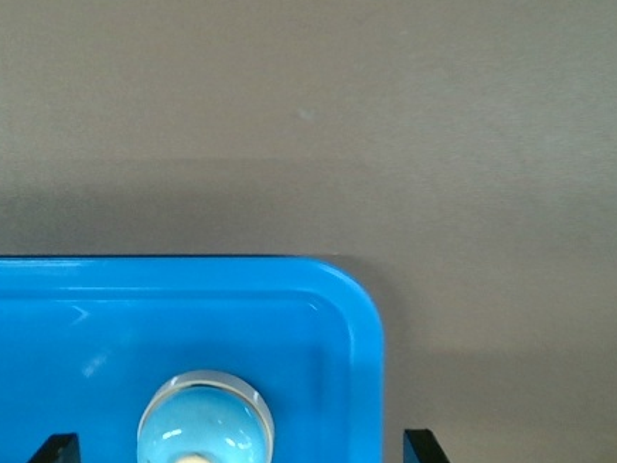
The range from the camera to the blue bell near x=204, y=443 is twenty-two centimetres.
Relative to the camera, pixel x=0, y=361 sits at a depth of twenty-six centimetres.
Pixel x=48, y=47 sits twenty-four centimetres from the camera.
